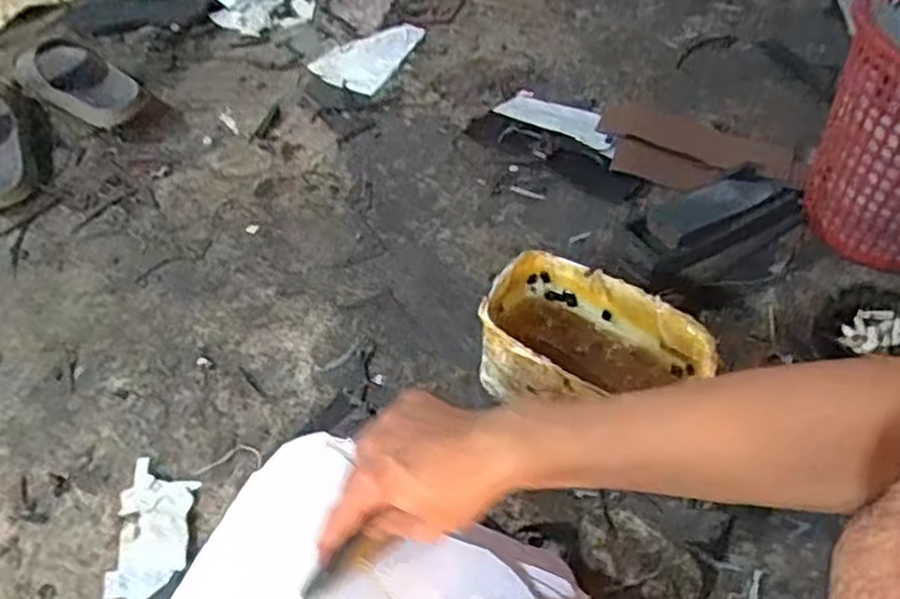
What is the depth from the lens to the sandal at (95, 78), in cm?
100.5
